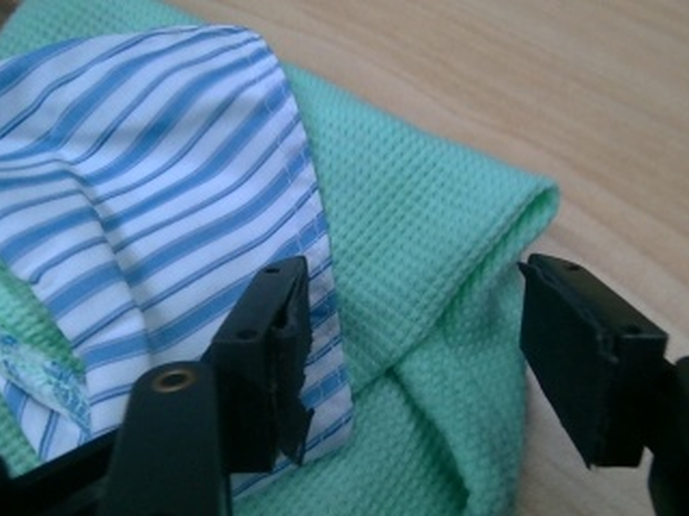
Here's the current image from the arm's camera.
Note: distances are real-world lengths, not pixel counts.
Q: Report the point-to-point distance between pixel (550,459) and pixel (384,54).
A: Approx. 13.5 cm.
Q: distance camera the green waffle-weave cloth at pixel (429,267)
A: Approx. 10.5 cm.
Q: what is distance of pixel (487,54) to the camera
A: Approx. 15.9 cm.
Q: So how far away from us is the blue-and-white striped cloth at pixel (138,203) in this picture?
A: Approx. 11.8 cm.
